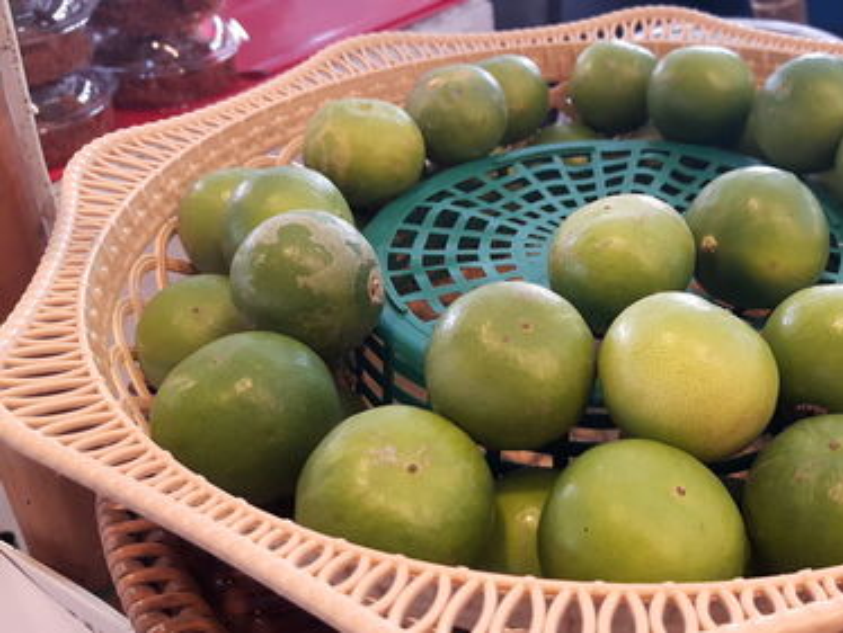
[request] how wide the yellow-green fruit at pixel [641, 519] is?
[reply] 6.1 cm
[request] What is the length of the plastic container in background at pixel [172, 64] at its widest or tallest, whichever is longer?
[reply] 8.7 cm
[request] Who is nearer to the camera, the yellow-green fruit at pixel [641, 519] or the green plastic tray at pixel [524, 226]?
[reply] the yellow-green fruit
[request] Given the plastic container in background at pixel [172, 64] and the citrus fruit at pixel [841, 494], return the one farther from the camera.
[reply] the plastic container in background
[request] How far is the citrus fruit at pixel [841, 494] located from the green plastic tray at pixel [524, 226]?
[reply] 20.5 cm
